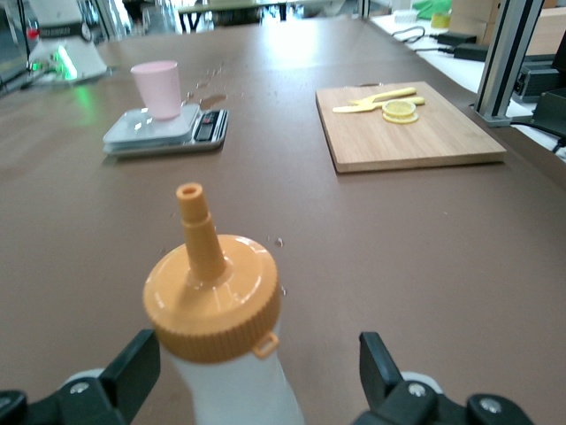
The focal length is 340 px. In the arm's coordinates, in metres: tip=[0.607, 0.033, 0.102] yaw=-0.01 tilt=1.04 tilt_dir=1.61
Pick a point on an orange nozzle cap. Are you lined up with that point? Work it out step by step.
Orange nozzle cap: at (213, 297)
Where the gripper would land, going straight down: (262, 338)
Gap right in the image ~ -0.011 m
Gap up in the image ~ -0.014 m (as if seen from straight overhead; perspective puts the point's pixel above the landing spot)
Image right, in the arm's axes = (cos(yaw), sin(yaw)) = (cos(-0.01), sin(-0.01)) = (1.000, -0.010)
Image up, in the arm's axes = (-sin(yaw), cos(yaw)) = (0.010, 1.000)
Move = gap right * image right + gap up * image up = -0.011 * (1.000, -0.010) + (-0.014) * (0.010, 1.000) = (-0.011, -0.014) m
Goal = tip + move = (0.607, 0.033) + (-0.011, -0.014) = (0.596, 0.019) m
Length of the move = sqrt((-0.011)**2 + (-0.014)**2) = 0.018 m
Lined up (within 0.02 m)? 0.018 < 0.02, so yes
